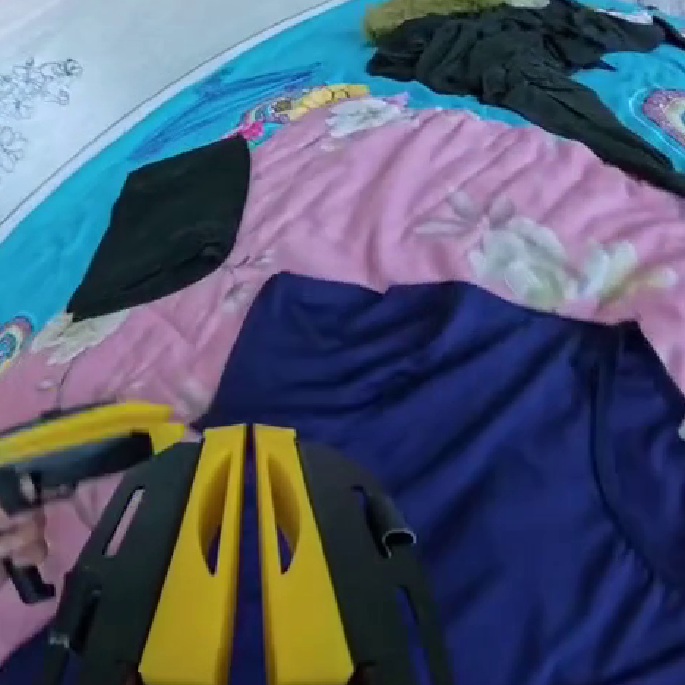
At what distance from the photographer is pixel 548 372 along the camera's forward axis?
0.840ft

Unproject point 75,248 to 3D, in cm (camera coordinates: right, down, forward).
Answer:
(-42.3, -17.4, 57.7)

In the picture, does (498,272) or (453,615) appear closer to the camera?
(453,615)

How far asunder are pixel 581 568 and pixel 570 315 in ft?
0.549

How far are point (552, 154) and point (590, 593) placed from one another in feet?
1.316

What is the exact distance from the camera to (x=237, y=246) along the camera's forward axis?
1.371 feet

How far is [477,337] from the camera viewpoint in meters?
0.278

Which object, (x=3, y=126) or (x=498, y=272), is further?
(x=3, y=126)

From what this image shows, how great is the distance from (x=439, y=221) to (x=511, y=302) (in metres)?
0.104

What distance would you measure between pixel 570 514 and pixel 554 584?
0.131ft

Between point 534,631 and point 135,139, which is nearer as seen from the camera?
point 534,631

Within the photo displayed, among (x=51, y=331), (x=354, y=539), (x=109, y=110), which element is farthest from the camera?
(x=109, y=110)

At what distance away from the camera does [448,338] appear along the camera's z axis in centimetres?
27.8

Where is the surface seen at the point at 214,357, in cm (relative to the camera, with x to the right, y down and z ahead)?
(-10.4, 1.1, 32.7)

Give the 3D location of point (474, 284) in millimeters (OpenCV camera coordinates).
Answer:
(98, -44, 306)

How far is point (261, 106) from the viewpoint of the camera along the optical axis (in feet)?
2.302

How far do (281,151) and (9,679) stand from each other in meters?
0.657

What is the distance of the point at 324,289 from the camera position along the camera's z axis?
0.338 meters

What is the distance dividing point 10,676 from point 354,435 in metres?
0.340

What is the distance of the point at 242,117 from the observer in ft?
2.256

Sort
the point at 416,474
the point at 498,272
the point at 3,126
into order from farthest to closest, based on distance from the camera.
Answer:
1. the point at 3,126
2. the point at 498,272
3. the point at 416,474

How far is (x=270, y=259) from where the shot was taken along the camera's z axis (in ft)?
1.270

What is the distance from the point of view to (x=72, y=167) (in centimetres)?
76.2
